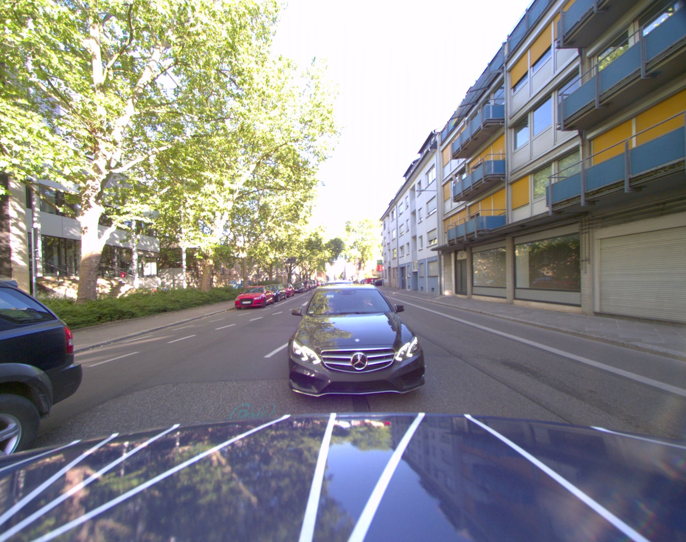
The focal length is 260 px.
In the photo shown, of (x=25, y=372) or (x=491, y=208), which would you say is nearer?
(x=25, y=372)

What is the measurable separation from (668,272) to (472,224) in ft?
25.0

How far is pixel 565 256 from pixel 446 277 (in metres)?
7.22

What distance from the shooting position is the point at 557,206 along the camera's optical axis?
29.2 feet

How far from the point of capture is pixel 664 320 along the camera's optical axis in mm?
7263

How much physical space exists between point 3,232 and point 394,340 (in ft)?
66.5

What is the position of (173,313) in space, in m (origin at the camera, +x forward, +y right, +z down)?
(13.51, -9.10, 2.27)

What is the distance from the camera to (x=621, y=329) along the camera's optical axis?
765 centimetres

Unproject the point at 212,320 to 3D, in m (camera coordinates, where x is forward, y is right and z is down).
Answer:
(12.25, -6.32, 2.40)

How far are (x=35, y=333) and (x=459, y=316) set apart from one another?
491 inches

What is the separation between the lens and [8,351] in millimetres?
2147

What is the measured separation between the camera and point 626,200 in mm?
7466

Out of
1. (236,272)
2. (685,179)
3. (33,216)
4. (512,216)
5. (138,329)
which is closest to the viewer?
(685,179)

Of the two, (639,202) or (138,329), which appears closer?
(639,202)

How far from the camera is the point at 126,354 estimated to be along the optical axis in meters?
6.40

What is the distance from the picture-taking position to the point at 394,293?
96.3 feet

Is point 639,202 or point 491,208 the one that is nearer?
point 639,202

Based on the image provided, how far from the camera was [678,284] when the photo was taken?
6982 mm

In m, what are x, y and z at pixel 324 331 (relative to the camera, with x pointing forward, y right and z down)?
(3.85, -0.28, 0.90)

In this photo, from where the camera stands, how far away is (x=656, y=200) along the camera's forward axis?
7419 mm

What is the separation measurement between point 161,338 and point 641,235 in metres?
14.9

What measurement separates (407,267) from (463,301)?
15977 mm

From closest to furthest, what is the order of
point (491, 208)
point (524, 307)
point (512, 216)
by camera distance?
point (524, 307) → point (512, 216) → point (491, 208)
